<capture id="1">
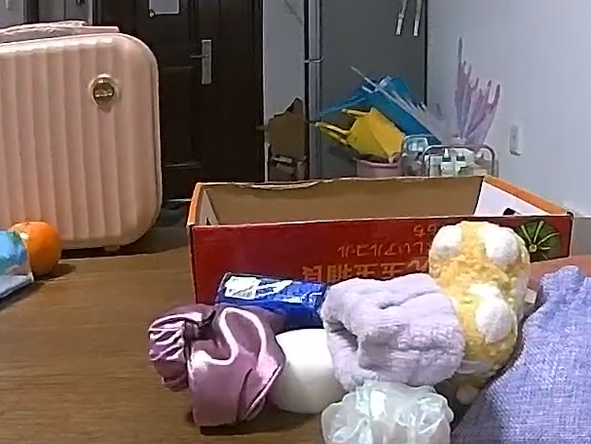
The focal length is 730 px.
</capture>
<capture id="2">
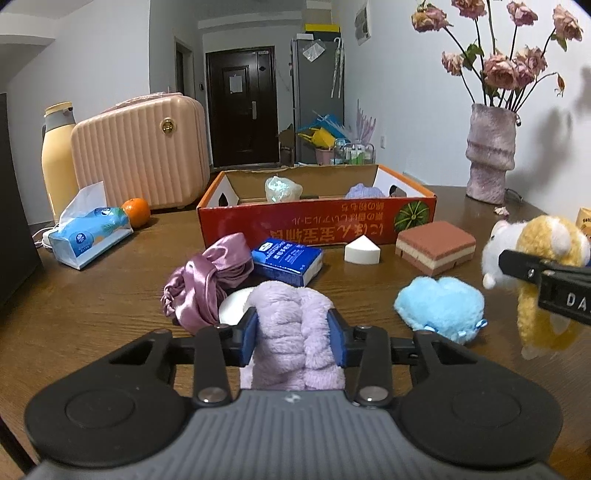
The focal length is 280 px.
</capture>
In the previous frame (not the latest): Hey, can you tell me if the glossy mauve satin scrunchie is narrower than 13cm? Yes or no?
Yes.
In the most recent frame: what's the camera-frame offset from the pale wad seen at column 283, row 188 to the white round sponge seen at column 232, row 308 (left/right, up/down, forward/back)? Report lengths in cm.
3.1 to the left, 15.5 down, 26.1 back
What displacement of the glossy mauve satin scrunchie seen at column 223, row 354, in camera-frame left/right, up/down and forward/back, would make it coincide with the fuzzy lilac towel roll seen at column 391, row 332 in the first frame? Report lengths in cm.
9.0 to the right, 1.4 up, 5.5 back
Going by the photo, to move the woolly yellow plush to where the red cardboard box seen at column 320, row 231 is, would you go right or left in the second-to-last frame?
left
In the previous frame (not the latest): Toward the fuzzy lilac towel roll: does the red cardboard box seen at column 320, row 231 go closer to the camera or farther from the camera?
closer
